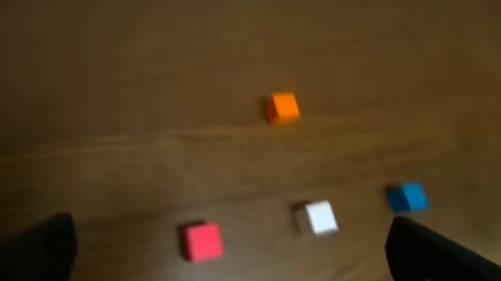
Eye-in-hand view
Operator: Is the measured width of the white cube @ (315,215) below 0.02m?
Robot: No
Operator: To reach the orange cube @ (281,111), which way would the blue cube @ (406,195) need to slide across the image, right or left?
Robot: left
Operator: To get the red cube @ (205,247) over to the blue cube @ (406,195), would it have to go right or left in the image?
Robot: right
Operator: Looking at this image, is the white cube @ (315,215) placed to the right or the left of the blue cube @ (406,195)?
Robot: left
Operator: Check this for me: is the red cube @ (205,247) narrower than 0.08m?
Robot: Yes
Operator: Compared to the orange cube @ (281,111), which way vertically is the blue cube @ (406,195) in the image, down or up?
Robot: down
Operator: Check this for me: is the blue cube @ (406,195) wider than 0.027m?
Robot: Yes
Operator: Suppose the fingers open to 0.08m. Is the orange cube @ (281,111) narrow enough to slip between them?
Robot: Yes
